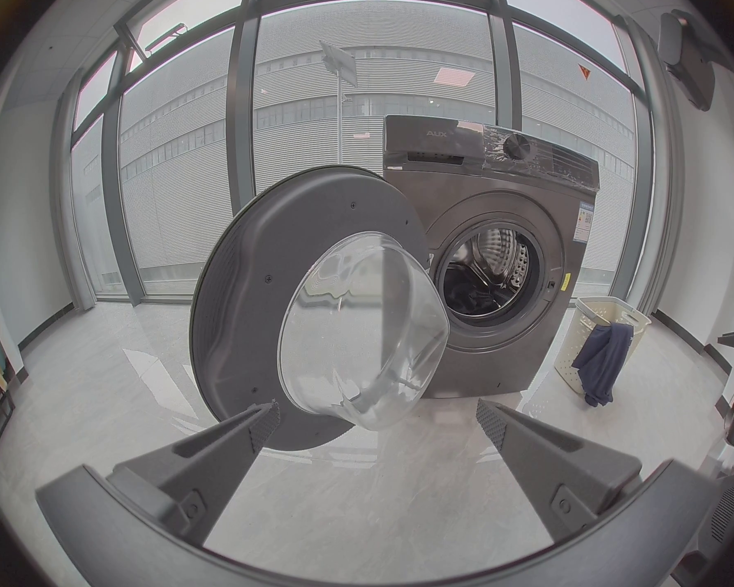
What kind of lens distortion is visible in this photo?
Fisheye, wide-angle distortion

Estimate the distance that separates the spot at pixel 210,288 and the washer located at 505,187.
about 55.8 cm

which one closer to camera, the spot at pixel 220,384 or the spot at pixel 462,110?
the spot at pixel 220,384

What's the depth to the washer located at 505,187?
about 39.7 cm

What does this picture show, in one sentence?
A robot gripper faces an open front-loading washing machine beside a laundry basket in a bright room with large windows.

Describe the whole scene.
A dark grey front-loading washing machine stands with its round door wide open on a shiny pale floor, in front of tall windows. To its right is a cream laundry basket with a dark blue garment hanging over the side. Two grey gripper jaws reach in from the bottom of the view, and a large building with a ribbed facade is visible outside.

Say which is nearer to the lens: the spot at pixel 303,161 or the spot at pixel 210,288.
the spot at pixel 210,288

